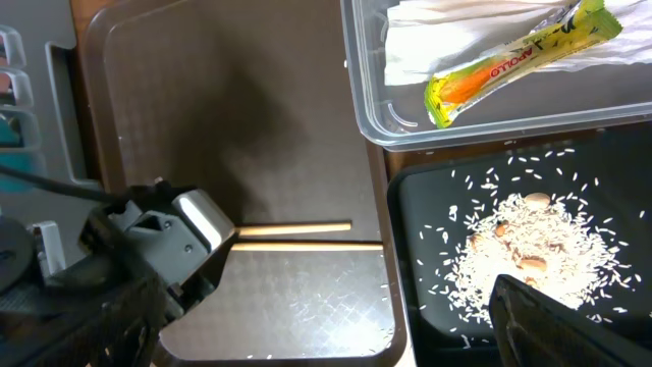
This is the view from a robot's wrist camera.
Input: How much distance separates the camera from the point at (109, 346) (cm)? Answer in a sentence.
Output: Relative to the camera, the point at (109, 346) sits at a depth of 7.1cm.
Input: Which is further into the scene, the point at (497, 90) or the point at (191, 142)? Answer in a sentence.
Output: Between the point at (497, 90) and the point at (191, 142), the more distant from the lens is the point at (191, 142).
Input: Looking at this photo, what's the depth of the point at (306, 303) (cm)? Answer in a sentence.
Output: The camera sees the point at (306, 303) at a depth of 32.5cm.
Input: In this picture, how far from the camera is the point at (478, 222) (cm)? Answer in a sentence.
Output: From where the picture was taken, the point at (478, 222) is about 28.2cm away.
